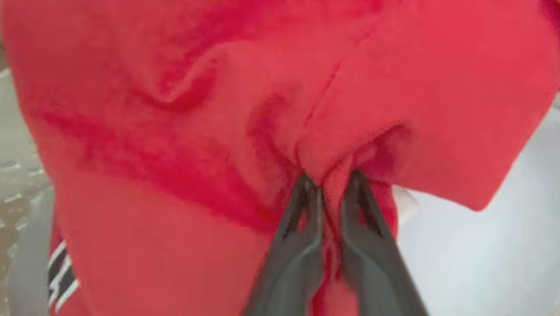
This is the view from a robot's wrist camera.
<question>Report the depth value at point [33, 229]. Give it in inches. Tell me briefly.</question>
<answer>I'd estimate 7.0 inches.</answer>
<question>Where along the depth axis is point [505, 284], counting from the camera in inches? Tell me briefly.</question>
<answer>7.6 inches from the camera.</answer>
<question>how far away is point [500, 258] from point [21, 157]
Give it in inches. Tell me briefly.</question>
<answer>Close to 9.3 inches.</answer>
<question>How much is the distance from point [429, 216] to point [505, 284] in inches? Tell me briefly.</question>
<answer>approx 2.2 inches</answer>
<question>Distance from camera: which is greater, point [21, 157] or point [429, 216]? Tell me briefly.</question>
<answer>Looks like point [429, 216].</answer>
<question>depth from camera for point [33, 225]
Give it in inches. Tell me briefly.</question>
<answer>Maybe 7.0 inches.</answer>
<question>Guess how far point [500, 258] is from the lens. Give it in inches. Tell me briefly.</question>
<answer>Somewhere near 7.7 inches.</answer>
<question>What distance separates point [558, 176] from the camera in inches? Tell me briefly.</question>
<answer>Roughly 7.4 inches from the viewpoint.</answer>
